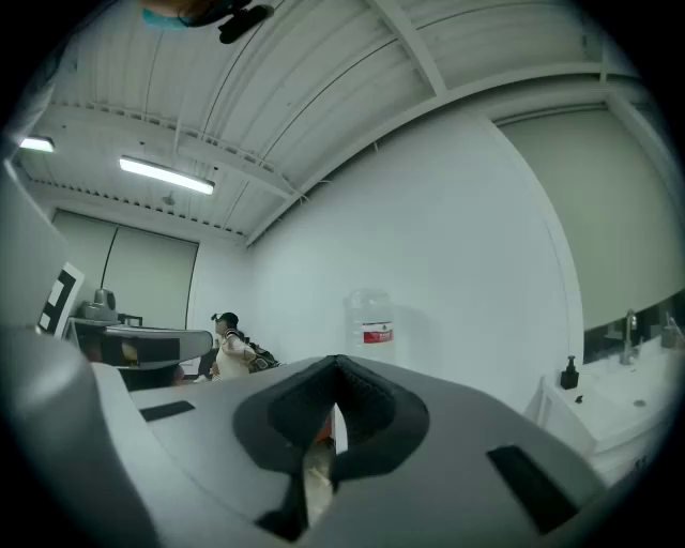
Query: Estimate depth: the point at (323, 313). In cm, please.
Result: About 138.2 cm.
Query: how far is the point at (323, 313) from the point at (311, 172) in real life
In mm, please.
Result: About 1543 mm.
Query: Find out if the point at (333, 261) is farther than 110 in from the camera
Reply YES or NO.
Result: NO.
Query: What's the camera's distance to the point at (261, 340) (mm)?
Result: About 2121 mm.
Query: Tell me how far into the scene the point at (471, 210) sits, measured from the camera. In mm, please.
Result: About 726 mm.
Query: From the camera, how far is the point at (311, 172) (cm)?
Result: About 165.3 cm.
